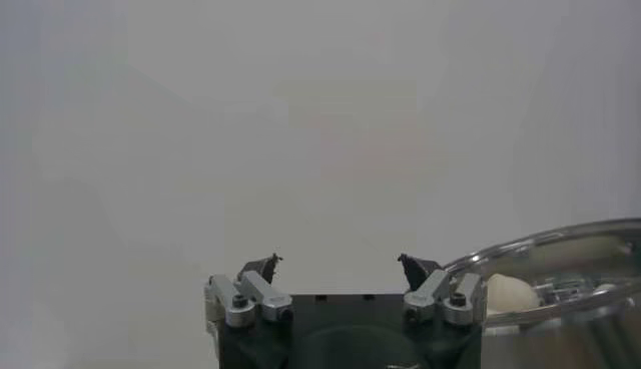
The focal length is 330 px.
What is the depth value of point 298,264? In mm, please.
666 mm or so.
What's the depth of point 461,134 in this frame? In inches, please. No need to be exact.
27 in.
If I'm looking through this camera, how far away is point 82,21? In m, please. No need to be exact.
That's 0.63 m.
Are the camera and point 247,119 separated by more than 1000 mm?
no
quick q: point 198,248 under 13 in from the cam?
no
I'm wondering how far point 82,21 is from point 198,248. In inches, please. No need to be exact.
About 19 in, straight-line.
